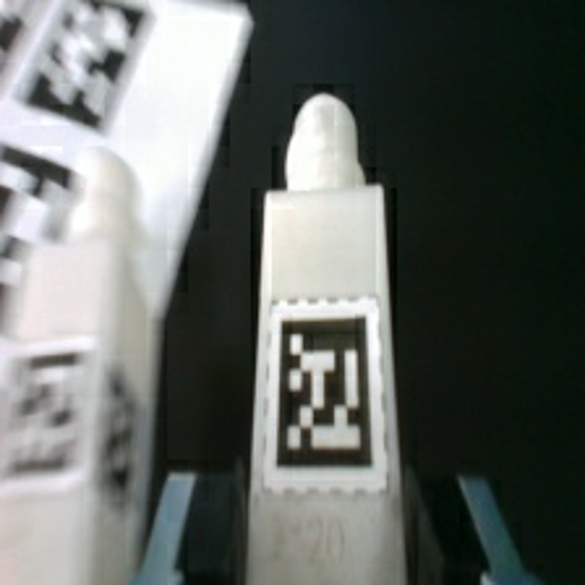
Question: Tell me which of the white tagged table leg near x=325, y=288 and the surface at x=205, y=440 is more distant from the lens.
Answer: The surface at x=205, y=440

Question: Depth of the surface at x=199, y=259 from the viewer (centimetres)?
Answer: Approximately 15.3 centimetres

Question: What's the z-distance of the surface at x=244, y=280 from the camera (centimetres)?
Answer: Approximately 14.8 centimetres

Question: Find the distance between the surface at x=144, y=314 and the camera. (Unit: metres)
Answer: Approximately 0.136 metres

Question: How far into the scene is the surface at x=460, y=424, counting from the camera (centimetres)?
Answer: Approximately 12.5 centimetres

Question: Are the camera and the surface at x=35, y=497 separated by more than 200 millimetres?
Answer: No

